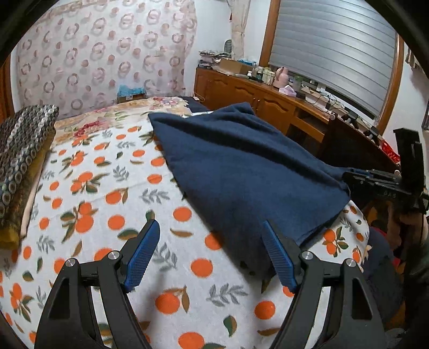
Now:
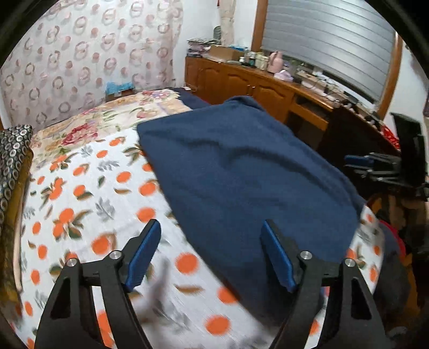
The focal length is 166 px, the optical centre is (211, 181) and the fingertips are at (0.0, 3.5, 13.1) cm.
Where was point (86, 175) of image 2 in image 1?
[106, 150]
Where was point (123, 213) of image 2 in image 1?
[137, 177]
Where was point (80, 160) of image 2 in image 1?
[101, 139]
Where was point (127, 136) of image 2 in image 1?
[142, 126]
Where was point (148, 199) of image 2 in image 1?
[158, 169]
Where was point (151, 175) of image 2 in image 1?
[162, 154]
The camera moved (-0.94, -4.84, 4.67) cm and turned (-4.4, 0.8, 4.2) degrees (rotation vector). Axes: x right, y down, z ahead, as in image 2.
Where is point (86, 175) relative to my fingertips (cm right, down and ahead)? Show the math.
Match in image 1: (106, 150)
Lens distortion: too large to triangulate
Estimated depth ≈ 18.3 cm
Right of the camera ≈ -17.6 cm
Down from the camera ≈ -0.8 cm
From the fingertips = (right, down, depth) − fingertips = (-17.6, -0.8, 18.3) − (0.0, 3.5, 13.1) = (-17.6, -4.3, 5.2) cm
Between the fingers? no
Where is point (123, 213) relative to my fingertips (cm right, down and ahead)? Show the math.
Match in image 1: (137, 177)
Lens distortion: too large to triangulate
Estimated depth ≈ 15.7 cm
Right of the camera ≈ -9.4 cm
Down from the camera ≈ 3.5 cm
From the fingertips = (right, down, depth) − fingertips = (-9.4, 3.5, 15.7) − (0.0, 3.5, 13.1) = (-9.4, 0.0, 2.6) cm
Between the fingers? no
